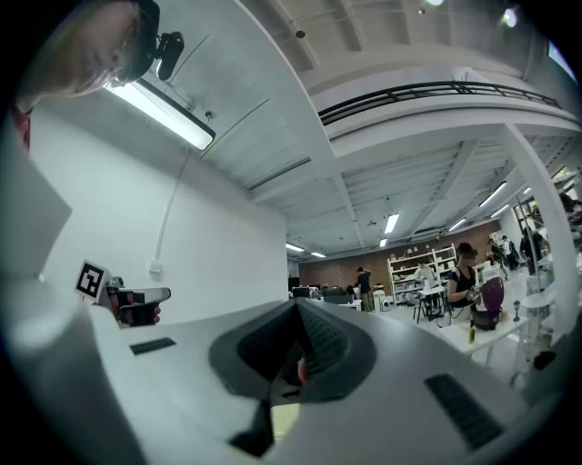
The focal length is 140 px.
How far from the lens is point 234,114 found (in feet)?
3.089

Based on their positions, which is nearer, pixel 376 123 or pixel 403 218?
pixel 376 123

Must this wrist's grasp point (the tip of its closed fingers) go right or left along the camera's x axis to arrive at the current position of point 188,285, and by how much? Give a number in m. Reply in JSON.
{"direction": "left", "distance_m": 0.957}

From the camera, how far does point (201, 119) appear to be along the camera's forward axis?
2.956ft

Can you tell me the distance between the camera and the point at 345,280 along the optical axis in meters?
5.428

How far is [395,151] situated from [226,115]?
1.663m

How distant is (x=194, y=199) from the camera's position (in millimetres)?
1206

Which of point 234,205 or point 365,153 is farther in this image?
point 234,205

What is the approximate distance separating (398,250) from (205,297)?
6.242 meters

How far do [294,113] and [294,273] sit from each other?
5.705 m

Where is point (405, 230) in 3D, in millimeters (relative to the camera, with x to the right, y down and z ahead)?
(4062, -28, 4370)

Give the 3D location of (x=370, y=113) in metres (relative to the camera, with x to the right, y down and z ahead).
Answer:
(0.775, -1.243, 1.071)

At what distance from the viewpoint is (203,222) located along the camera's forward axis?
1263 millimetres

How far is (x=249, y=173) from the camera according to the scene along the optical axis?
5.459ft

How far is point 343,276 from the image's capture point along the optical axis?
550.7cm

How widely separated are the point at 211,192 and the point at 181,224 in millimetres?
531

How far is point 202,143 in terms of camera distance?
0.828 m

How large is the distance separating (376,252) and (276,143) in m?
5.568

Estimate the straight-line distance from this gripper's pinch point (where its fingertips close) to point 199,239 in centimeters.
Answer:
144.9

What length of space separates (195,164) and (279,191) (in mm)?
1066

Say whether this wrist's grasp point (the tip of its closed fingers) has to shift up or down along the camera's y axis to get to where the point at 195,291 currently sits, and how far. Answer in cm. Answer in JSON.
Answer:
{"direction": "down", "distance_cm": 50.0}

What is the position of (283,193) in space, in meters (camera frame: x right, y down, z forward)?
(-0.220, -0.606, 2.183)

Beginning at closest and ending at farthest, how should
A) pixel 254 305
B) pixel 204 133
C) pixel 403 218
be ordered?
pixel 204 133 → pixel 254 305 → pixel 403 218

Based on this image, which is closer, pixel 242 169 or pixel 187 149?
pixel 187 149

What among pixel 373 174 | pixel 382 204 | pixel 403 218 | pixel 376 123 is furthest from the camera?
pixel 403 218

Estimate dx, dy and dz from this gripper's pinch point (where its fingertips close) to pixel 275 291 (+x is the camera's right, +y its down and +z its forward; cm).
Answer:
(-32.1, 89.7, 193.8)

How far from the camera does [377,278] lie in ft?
16.326
